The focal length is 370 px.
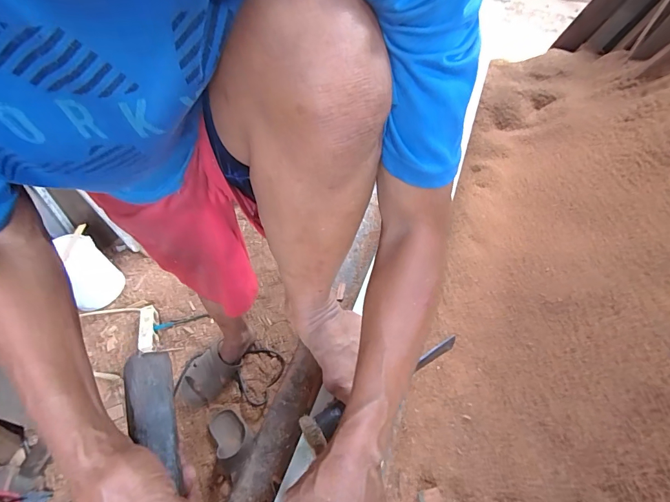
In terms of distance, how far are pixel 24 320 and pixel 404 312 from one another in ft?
1.074

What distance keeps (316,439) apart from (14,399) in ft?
3.201

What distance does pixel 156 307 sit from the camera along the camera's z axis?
48.13 inches

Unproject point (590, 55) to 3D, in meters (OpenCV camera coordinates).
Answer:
(1.115, -0.853, 1.596)

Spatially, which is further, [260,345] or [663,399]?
[260,345]

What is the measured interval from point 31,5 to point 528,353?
88.5 centimetres

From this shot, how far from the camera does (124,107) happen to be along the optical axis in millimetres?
231

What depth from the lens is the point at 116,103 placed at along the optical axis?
22.8cm

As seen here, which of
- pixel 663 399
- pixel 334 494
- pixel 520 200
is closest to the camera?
pixel 334 494

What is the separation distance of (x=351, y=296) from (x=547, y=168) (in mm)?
911

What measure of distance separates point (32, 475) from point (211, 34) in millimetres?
1184

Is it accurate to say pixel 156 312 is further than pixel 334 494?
Yes

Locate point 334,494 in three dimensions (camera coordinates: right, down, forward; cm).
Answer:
(0.0, 21.8, 32.7)

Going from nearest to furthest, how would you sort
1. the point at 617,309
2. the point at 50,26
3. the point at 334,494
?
the point at 50,26 < the point at 334,494 < the point at 617,309

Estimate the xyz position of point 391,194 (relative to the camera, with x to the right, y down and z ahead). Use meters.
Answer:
(0.049, -0.049, 0.322)

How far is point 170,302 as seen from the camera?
1240mm

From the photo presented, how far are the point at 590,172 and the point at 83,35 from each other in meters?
1.208

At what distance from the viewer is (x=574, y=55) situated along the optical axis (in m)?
1.645

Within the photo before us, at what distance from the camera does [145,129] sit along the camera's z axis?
9.79 inches

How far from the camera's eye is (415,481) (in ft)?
2.134

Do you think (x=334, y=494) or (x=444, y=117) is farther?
(x=334, y=494)

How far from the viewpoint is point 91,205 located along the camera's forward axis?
1.255 metres

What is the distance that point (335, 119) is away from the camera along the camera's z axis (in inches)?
8.92
